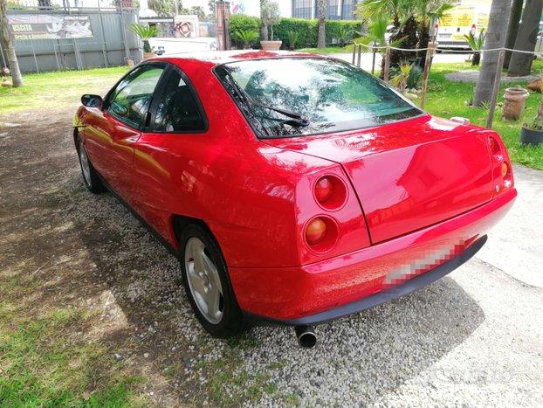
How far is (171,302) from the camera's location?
9.31ft

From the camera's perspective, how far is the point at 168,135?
2.67m

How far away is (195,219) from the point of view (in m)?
2.33

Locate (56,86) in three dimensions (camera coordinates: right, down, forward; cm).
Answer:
(-741, -406, 1447)

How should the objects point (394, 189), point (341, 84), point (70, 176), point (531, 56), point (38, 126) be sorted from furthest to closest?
point (531, 56) > point (38, 126) > point (70, 176) > point (341, 84) > point (394, 189)

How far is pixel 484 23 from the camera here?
19.9m

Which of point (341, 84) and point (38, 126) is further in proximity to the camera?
point (38, 126)

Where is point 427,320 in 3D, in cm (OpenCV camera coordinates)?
(95, 71, 256)

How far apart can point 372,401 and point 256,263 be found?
89 centimetres

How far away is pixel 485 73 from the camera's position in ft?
25.8

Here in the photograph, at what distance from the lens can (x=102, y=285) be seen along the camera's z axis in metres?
3.07

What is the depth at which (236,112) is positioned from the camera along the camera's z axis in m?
2.32

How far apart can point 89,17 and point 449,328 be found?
20.5 meters

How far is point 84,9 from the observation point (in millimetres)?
18250

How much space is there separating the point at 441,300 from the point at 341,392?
105 cm

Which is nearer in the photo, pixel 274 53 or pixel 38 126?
pixel 274 53

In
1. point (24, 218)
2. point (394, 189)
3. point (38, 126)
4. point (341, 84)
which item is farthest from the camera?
point (38, 126)

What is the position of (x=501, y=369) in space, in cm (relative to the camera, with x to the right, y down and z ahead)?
(119, 86, 218)

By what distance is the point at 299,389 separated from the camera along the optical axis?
2119 millimetres

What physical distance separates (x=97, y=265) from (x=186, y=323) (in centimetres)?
115

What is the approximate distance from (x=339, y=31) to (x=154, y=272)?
3407 centimetres

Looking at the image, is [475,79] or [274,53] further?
[475,79]

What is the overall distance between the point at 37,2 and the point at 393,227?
22.5m
